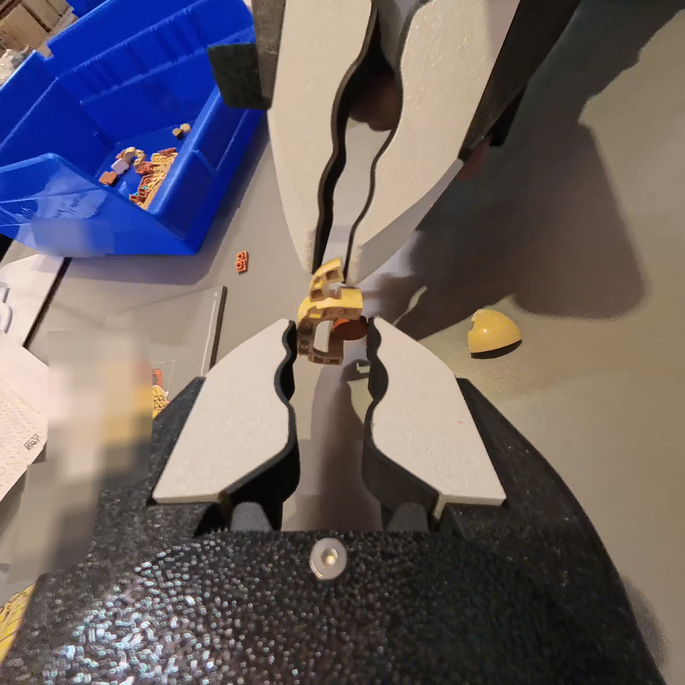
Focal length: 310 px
### Which has the lower depth value, the blue bin seen at (85, 140) or point (683, 221)?
point (683, 221)

### the depth at the small brown plate seen at (242, 261)? Give it in metres.
0.226 meters

### Answer this for the image: point (476, 284) closer to the camera than point (669, 569)? Write 1 for yes and 0 for no.
0

### Is point (352, 414) less than 0.08 meters away from where the picture was taken? Write 1 for yes and 0 for no.
0

